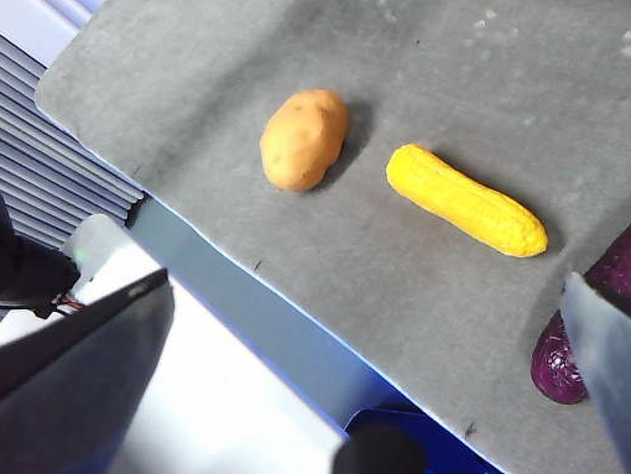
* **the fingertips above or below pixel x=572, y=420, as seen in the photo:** Above.
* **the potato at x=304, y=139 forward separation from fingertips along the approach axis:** 0.310 metres.
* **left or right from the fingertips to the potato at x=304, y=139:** Left.
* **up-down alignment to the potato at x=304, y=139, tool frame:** Down 0.062 metres.
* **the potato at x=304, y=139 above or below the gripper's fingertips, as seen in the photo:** Above.
